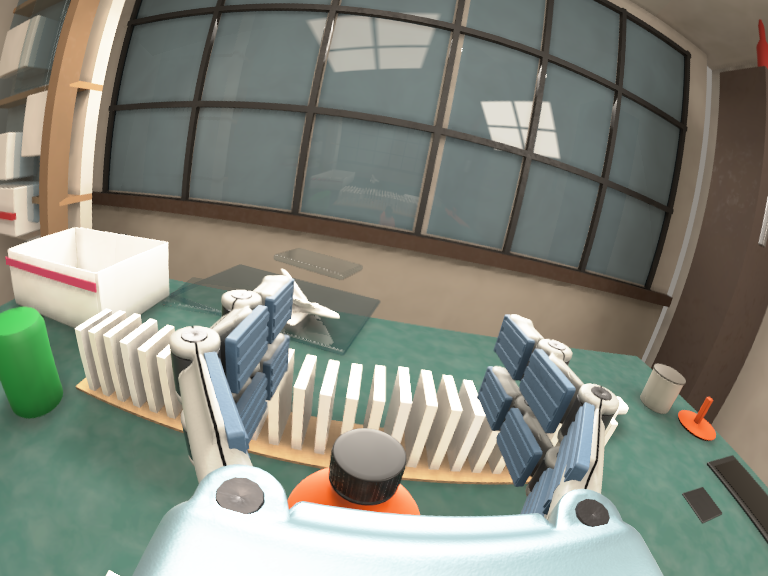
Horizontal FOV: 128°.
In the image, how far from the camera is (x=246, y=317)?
0.103 meters

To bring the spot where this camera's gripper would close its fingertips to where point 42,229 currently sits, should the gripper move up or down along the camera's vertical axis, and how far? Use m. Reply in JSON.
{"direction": "up", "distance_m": 0.271}

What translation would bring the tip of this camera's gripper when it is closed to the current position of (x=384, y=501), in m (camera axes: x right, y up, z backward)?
(-0.004, -0.090, -0.020)

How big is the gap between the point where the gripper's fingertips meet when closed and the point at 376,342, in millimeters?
733

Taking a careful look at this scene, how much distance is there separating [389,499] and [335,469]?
0.047 metres

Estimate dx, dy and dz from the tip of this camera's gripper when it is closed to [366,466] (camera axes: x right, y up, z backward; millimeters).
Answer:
(-13, -65, -18)

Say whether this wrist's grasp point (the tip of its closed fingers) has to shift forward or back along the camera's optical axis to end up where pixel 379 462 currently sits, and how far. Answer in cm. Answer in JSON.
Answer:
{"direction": "forward", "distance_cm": 2.2}

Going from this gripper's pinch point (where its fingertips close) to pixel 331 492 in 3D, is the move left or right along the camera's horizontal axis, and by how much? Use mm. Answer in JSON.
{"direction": "left", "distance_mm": 36}

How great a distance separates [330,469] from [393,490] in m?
0.037

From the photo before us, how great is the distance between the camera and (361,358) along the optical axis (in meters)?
0.782

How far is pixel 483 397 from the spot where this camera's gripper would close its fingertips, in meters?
0.052

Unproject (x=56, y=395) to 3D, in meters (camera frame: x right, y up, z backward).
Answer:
(-0.564, -0.185, -0.378)

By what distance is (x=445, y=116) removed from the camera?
170.2 centimetres

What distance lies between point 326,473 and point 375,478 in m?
0.069

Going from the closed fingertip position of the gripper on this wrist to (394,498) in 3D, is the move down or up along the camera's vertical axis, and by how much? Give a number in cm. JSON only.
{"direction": "down", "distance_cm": 10.3}

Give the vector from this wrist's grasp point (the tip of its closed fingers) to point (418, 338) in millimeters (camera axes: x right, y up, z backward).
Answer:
(91, -110, -789)

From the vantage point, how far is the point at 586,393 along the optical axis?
90 mm

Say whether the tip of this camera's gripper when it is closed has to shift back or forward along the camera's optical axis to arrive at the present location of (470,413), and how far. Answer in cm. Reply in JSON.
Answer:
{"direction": "forward", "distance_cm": 31.8}

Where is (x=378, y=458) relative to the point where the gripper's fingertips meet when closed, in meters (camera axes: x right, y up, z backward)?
(-0.007, -0.063, -0.025)

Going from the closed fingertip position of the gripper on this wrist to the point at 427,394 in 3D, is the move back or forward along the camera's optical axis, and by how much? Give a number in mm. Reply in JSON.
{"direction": "forward", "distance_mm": 318}
